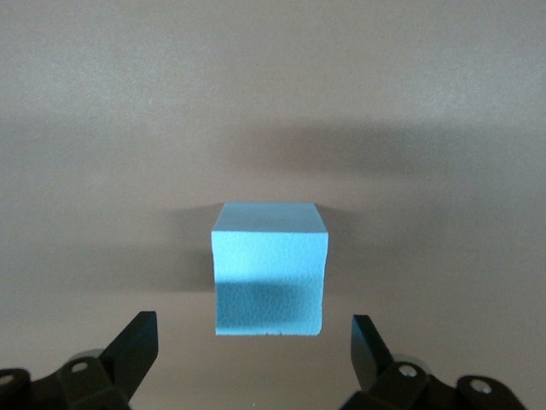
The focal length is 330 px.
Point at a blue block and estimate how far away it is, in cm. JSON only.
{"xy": [270, 247], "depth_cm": 16.0}
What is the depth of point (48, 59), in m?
0.192
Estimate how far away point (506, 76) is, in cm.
20.5
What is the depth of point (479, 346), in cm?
25.4
